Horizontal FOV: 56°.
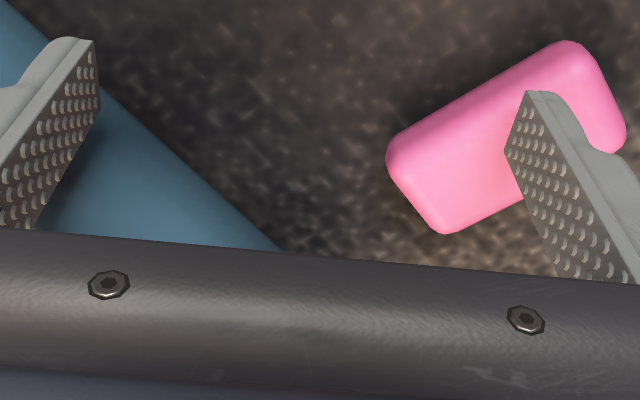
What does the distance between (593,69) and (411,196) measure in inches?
2.56

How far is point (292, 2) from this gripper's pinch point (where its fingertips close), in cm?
3.6

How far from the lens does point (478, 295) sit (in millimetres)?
77

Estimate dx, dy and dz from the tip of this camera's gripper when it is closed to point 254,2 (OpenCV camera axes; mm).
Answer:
(-17, -31, 17)

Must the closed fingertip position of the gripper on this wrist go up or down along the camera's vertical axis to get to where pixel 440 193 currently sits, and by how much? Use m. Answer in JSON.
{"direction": "down", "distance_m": 0.025}

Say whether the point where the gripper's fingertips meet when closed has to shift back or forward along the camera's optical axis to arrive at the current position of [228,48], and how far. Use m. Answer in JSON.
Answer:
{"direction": "forward", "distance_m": 0.026}

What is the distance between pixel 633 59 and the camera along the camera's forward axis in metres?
0.19

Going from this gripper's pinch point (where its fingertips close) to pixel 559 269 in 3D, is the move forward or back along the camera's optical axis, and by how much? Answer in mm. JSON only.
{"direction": "back", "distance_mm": 30}

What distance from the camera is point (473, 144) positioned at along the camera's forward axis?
0.18 meters

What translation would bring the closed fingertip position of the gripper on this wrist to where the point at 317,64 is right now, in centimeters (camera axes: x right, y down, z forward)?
(0.2, -1.6, 2.9)

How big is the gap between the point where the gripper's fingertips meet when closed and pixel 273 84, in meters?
0.04

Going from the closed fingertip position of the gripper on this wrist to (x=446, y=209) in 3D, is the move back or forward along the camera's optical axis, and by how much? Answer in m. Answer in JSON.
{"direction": "forward", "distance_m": 0.037}

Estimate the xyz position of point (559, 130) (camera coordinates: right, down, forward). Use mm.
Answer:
(57, -16, 143)

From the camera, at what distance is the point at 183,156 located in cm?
21.2

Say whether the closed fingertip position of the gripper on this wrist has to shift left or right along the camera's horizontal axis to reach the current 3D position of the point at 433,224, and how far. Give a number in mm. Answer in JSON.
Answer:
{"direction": "right", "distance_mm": 41}

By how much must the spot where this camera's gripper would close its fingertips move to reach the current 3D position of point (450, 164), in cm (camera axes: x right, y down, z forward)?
(4.3, 1.6, 2.6)

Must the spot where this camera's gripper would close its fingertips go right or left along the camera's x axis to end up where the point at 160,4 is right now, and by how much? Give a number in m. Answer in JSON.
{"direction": "left", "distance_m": 0.045}

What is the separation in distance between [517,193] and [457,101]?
35 millimetres

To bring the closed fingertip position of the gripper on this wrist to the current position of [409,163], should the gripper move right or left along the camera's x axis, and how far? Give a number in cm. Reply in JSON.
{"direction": "right", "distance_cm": 3.0}

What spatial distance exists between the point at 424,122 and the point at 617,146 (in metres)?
0.06
